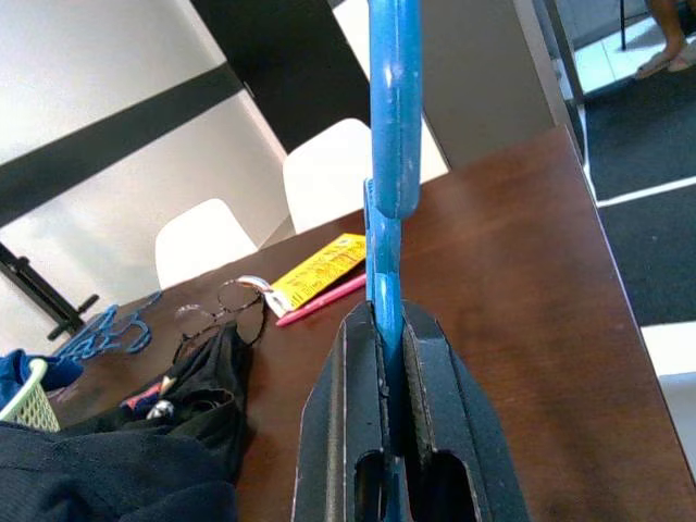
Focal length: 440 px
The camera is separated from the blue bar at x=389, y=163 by 8.2 cm.
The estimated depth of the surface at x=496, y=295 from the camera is 31.1 cm.
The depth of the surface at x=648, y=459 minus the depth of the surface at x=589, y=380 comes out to -4.4 cm.
